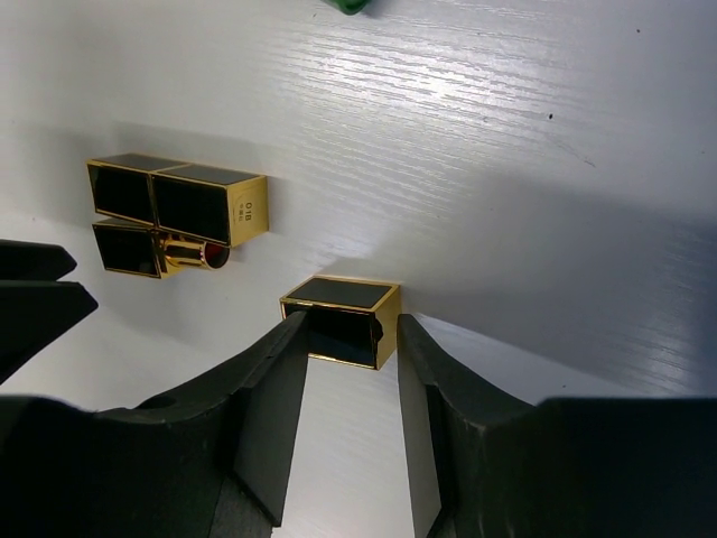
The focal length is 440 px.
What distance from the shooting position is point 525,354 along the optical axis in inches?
5.68

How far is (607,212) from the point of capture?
4.70 inches

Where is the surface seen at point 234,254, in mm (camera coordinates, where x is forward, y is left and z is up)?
(186, 57, 5)

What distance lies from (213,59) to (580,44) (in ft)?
0.397

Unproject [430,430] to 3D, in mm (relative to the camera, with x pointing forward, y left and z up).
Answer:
(67, -10, -25)

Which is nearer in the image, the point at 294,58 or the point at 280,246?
the point at 294,58

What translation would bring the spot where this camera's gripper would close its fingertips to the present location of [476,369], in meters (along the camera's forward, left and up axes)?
(0.005, -0.044, -0.017)

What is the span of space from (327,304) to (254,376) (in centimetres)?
5.8

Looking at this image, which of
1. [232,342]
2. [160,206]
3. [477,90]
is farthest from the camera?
[232,342]

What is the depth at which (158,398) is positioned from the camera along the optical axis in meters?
0.079

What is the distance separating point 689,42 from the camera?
3.94 inches

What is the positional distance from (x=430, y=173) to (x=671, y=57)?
0.216 ft

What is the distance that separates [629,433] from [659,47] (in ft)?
0.353

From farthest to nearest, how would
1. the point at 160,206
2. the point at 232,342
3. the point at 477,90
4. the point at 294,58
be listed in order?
1. the point at 232,342
2. the point at 160,206
3. the point at 294,58
4. the point at 477,90

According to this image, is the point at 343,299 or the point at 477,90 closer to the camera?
the point at 477,90

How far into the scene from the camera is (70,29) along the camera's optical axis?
0.599 feet

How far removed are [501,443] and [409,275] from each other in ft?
0.367

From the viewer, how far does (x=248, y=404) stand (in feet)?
0.259

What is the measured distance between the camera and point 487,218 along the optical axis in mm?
134

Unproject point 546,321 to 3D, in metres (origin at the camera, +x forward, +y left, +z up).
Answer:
(0.137, -0.056, -0.017)

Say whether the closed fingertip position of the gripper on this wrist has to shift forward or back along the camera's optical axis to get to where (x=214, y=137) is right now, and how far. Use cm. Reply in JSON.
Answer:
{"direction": "forward", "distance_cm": 2.0}

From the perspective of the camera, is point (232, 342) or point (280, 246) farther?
point (232, 342)

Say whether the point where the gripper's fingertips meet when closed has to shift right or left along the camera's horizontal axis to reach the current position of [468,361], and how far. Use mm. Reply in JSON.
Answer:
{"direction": "right", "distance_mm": 41}

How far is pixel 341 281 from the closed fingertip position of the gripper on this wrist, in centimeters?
1.9

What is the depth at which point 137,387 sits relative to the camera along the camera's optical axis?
0.259 metres

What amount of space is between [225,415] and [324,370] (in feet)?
0.392

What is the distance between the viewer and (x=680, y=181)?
4.32 inches
